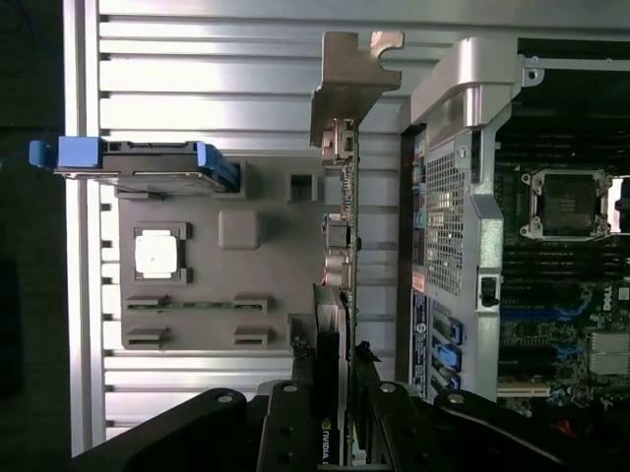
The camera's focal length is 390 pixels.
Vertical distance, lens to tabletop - 0.414 metres
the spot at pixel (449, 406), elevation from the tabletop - 0.318 metres
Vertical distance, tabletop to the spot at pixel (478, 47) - 0.157 metres
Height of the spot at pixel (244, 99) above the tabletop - 0.000 metres
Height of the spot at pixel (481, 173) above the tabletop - 0.141 metres
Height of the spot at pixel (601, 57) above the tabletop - 0.153 metres
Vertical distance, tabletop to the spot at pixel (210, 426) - 0.325 metres
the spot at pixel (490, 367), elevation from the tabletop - 0.154 metres
